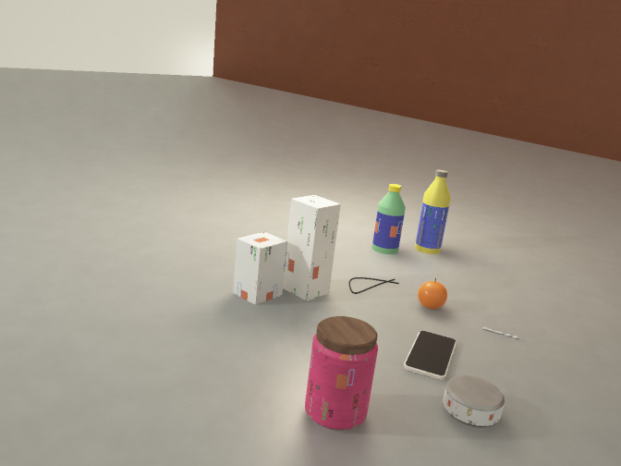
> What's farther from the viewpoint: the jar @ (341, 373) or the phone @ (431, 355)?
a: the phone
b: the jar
a: the phone
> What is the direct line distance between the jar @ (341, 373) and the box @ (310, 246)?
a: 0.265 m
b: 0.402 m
b: 0.402 m
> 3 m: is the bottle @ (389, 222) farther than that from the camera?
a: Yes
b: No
b: No
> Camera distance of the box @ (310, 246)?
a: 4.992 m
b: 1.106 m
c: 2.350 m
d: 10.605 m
b: 1.106 m
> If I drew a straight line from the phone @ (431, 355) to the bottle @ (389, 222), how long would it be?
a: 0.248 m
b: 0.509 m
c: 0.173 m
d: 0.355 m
b: 0.509 m
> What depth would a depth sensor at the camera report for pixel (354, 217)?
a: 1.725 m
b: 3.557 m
a: 1.725 m
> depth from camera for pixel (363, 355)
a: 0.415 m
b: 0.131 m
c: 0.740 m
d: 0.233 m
c: 0.740 m
